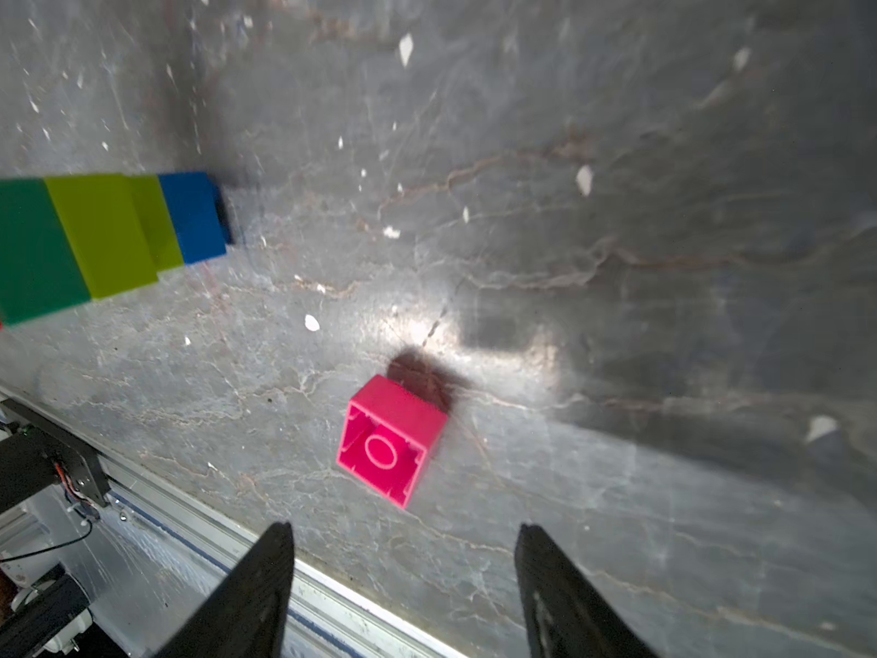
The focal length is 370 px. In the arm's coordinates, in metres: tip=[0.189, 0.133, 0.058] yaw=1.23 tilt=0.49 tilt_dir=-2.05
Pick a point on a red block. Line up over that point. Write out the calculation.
Red block: at (394, 426)
Where the gripper would land: (477, 425)
Error right in the image: about -0.024 m
Error up in the image: about 0.004 m
Image right, in the arm's axes = (cos(yaw), sin(yaw)) = (cos(1.23), sin(1.23)) = (0.334, 0.942)
Image up, in the arm's axes = (-sin(yaw), cos(yaw)) = (-0.942, 0.334)
Move = error right * image right + error up * image up = -0.024 * (0.334, 0.942) + 0.004 * (-0.942, 0.334) = (-0.012, -0.021) m
Goal = tip + move = (0.189, 0.133) + (-0.012, -0.021) = (0.177, 0.112) m
Distance to move = sqrt((-0.012)^2 + (-0.021)^2) = 0.024 m
Lined up before the move (within 0.02 m)? 0.024 >= 0.02, so no
